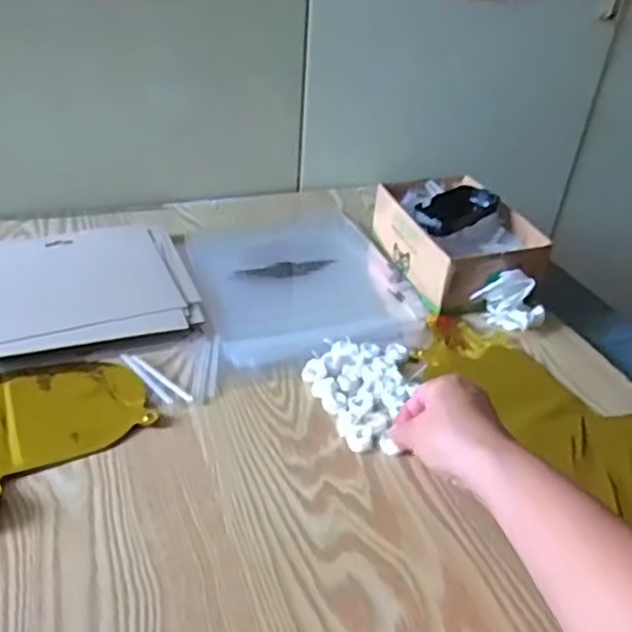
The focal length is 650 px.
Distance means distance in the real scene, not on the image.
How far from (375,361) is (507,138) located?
2.150ft

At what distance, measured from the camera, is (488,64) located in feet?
3.35

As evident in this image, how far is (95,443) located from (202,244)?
0.32m

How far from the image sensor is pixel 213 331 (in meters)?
0.63

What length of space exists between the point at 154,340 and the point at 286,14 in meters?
0.53

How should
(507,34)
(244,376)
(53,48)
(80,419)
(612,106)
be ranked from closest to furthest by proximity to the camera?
1. (80,419)
2. (244,376)
3. (53,48)
4. (507,34)
5. (612,106)

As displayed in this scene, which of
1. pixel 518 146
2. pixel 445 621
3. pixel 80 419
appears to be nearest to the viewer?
pixel 445 621

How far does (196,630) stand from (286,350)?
0.927 ft

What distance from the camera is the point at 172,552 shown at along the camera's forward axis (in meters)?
0.43

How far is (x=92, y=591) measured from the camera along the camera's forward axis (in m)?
0.41

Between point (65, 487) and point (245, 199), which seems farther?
point (245, 199)

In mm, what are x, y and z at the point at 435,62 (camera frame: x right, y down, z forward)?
(191, -405, 1035)

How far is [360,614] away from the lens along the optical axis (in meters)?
0.40

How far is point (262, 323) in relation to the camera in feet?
2.13

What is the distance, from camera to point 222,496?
472mm

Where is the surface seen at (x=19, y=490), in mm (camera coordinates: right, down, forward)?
(-212, 125, 463)

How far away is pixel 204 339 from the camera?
616 mm

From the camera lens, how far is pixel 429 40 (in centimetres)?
101.5

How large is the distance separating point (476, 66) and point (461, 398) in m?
0.75

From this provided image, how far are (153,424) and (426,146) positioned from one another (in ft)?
2.55

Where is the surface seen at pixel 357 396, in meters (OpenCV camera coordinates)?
(0.036, 0.069, 0.558)

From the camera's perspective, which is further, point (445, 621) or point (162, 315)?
point (162, 315)

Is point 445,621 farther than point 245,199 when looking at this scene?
No
